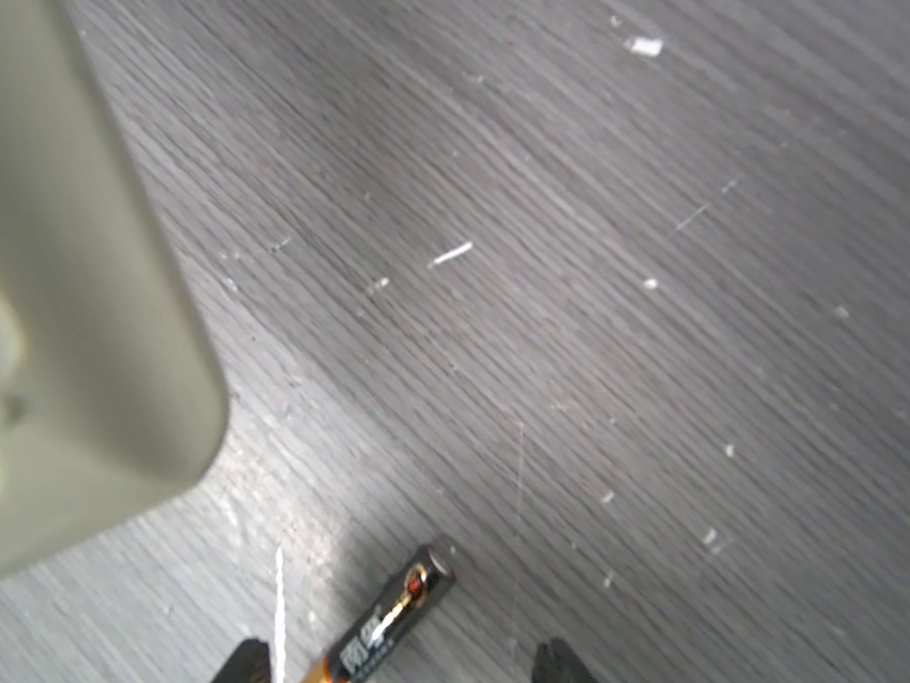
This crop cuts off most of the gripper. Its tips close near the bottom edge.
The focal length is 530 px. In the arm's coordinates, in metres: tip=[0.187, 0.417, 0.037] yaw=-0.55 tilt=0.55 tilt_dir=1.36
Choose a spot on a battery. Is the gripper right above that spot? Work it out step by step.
Battery: at (420, 582)
Going straight down, the gripper lands at: (414, 625)
Gap right in the image ≈ 0.001 m
Gap up in the image ≈ 0.008 m
Image right, in the arm's axes = (cos(yaw), sin(yaw)) = (cos(-0.55), sin(-0.55)) = (0.853, -0.523)
Image up, in the arm's axes = (-sin(yaw), cos(yaw)) = (0.523, 0.853)
Move = gap right × image right + gap up × image up = 0.001 × (0.853, -0.523) + 0.008 × (0.523, 0.853) = (0.005, 0.006) m
Target = tip + move = (0.187, 0.417) + (0.005, 0.006) = (0.192, 0.423) m
Distance to move = √(0.005² + 0.006²) = 0.008 m
Lined up (within 0.02 m)? 0.008 < 0.02, so yes
